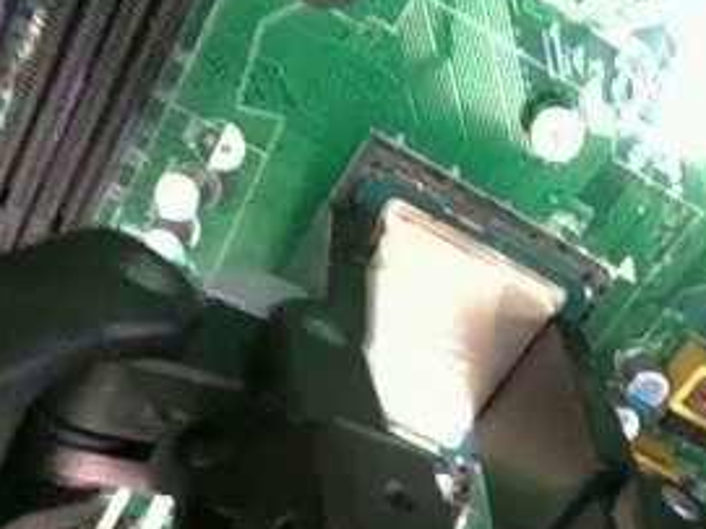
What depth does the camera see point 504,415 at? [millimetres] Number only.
151
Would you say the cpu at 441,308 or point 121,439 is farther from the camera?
cpu at 441,308
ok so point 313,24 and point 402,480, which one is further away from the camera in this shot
point 313,24
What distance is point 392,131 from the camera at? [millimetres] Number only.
149
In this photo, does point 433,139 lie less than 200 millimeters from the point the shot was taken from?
yes
